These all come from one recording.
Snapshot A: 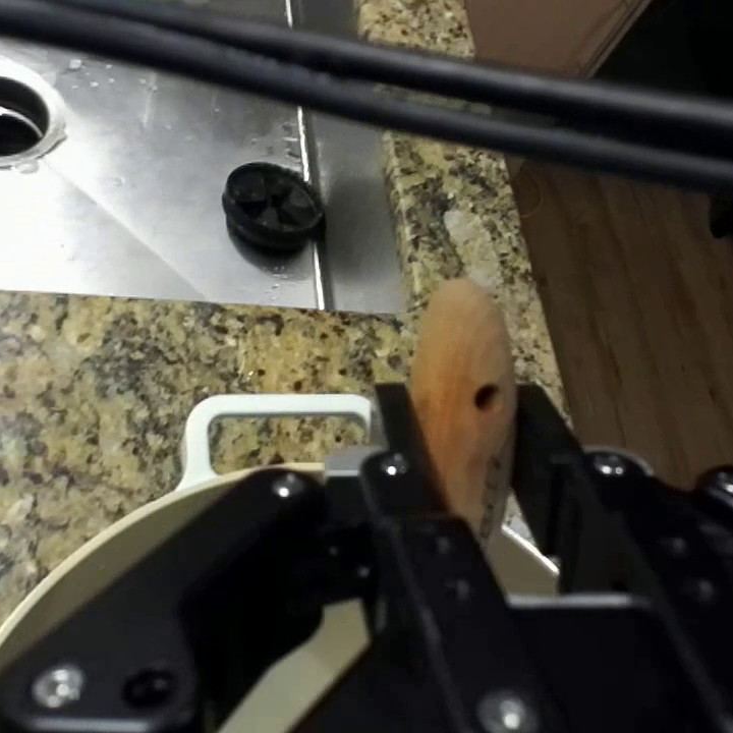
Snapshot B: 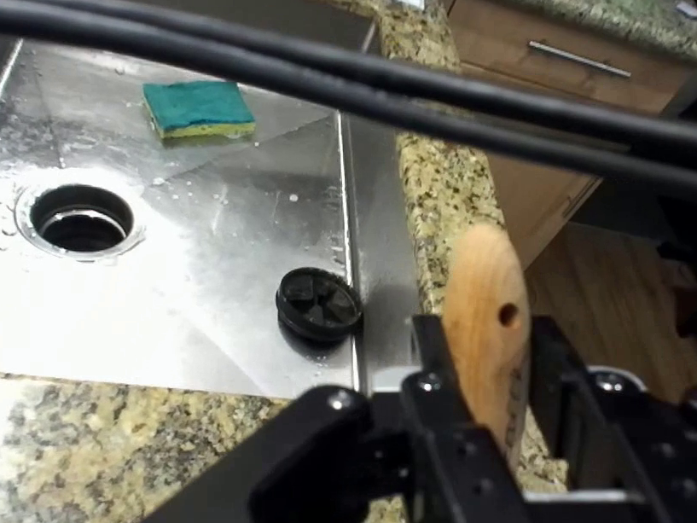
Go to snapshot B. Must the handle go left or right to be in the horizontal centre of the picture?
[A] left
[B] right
A

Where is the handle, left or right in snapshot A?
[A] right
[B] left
B

